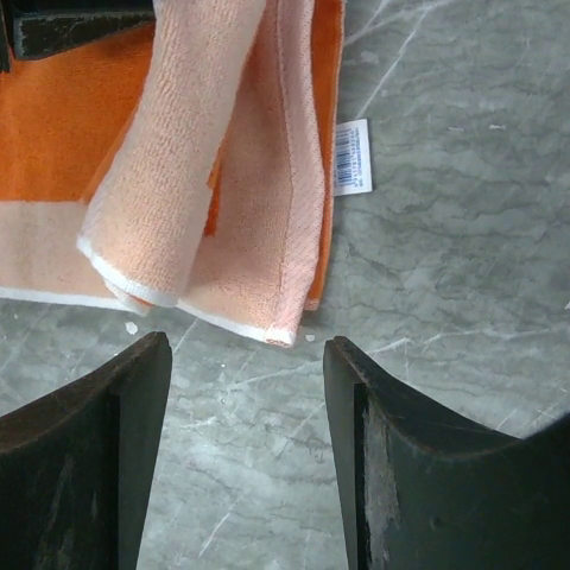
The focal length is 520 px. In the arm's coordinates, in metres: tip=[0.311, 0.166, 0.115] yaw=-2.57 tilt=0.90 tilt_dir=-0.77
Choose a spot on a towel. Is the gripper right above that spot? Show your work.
Towel: pixel (163, 225)
Where the gripper would land: (307, 322)
Gap right in the image ≈ -0.045 m
Gap up in the image ≈ 0.039 m
Image right, in the arm's axes = (cos(yaw), sin(yaw)) = (cos(-2.57), sin(-2.57)) = (-0.841, -0.541)
Image up, in the arm's axes = (-sin(yaw), cos(yaw)) = (0.541, -0.841)
Move = gap right * image right + gap up * image up = -0.045 * (-0.841, -0.541) + 0.039 * (0.541, -0.841) = (0.059, -0.008) m
New position = tip + move = (0.311, 0.166) + (0.059, -0.008) = (0.370, 0.158) m
Distance to move = sqrt(0.059^2 + (-0.008)^2) = 0.060 m
Lined up (within 0.02 m)? 0.060 >= 0.02, so no
